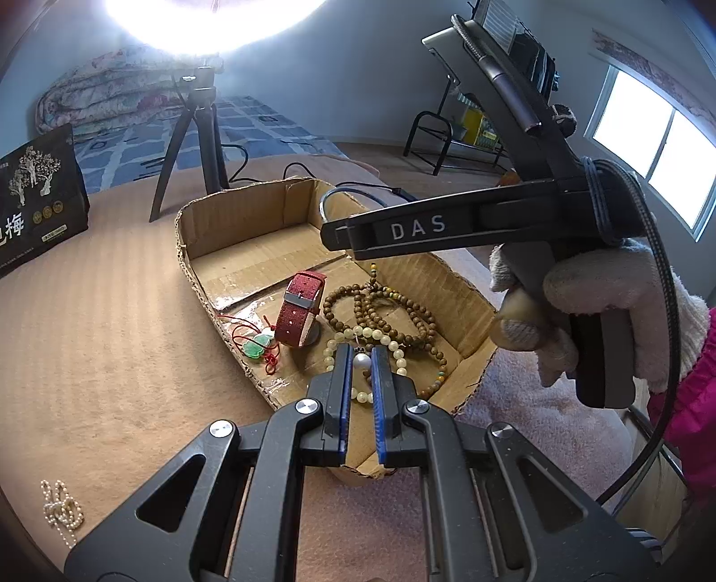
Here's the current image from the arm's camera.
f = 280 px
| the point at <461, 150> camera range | 219.6 cm |
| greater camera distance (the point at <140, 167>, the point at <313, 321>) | The point at <140, 167> |
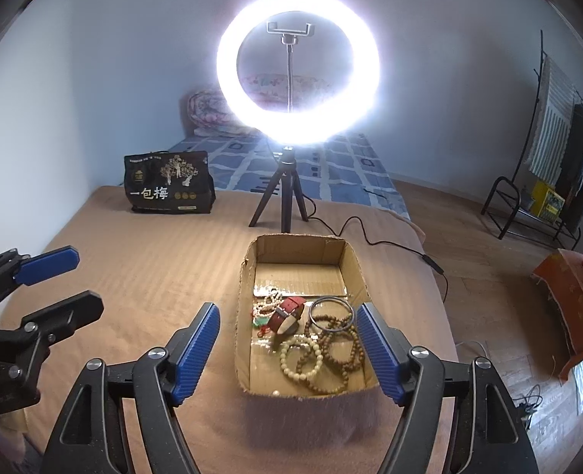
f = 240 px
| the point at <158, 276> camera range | 38.1 cm |
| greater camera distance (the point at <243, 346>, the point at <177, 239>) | The point at <177, 239> |
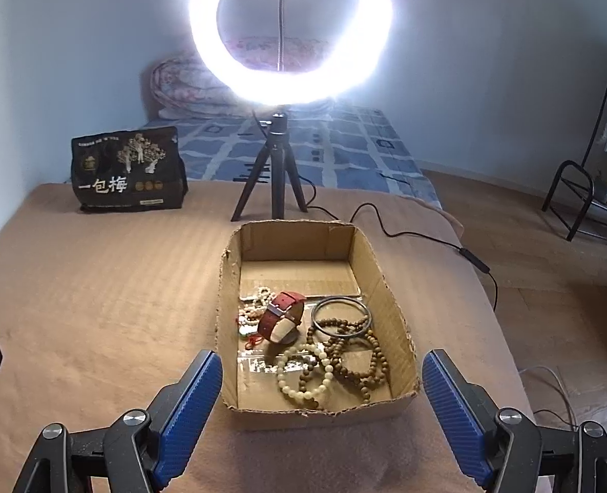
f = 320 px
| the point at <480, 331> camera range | 37.1 cm |
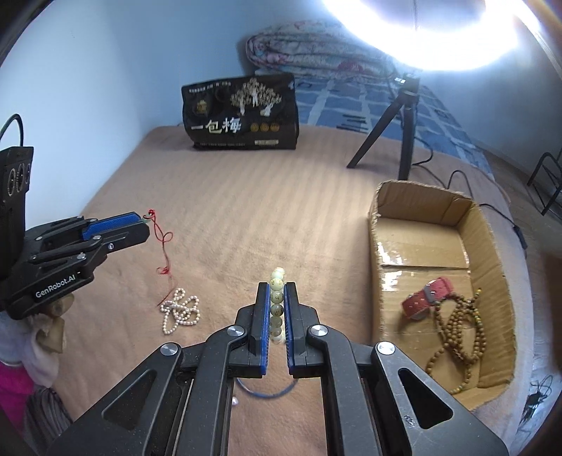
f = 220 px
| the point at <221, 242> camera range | 28.5 cm |
